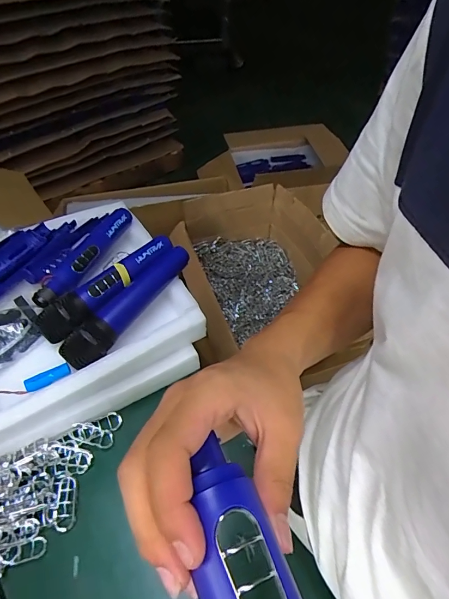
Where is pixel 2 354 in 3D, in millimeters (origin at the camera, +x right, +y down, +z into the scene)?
(-268, 67, 457)

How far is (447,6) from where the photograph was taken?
20.5cm

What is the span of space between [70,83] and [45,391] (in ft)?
6.15

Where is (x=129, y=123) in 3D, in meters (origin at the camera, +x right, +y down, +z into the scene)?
(-0.507, -0.938, 2.020)

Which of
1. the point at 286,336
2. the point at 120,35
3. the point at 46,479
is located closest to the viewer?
the point at 286,336

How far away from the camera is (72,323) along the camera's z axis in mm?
460

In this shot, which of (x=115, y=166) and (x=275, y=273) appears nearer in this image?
(x=275, y=273)

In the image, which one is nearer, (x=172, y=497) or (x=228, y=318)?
(x=172, y=497)

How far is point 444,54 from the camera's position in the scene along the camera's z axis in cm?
20.4

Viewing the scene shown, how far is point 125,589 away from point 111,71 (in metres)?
2.02

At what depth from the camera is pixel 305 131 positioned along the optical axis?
1.89 meters

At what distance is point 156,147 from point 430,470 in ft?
7.28

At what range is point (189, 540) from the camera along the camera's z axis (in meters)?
0.14

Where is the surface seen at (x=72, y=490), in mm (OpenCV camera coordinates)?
(-174, 218, 432)

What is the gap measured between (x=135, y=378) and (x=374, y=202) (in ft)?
1.11

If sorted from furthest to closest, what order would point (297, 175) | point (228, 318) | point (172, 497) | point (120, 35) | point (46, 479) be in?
point (120, 35) → point (297, 175) → point (228, 318) → point (46, 479) → point (172, 497)

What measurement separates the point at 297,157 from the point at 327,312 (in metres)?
1.70

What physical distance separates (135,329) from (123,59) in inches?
72.30

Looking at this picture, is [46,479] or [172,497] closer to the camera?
[172,497]

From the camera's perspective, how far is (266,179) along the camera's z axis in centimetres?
142.1

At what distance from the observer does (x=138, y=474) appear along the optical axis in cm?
16.3

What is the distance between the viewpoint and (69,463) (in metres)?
0.45

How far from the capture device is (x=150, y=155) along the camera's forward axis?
214.9 cm
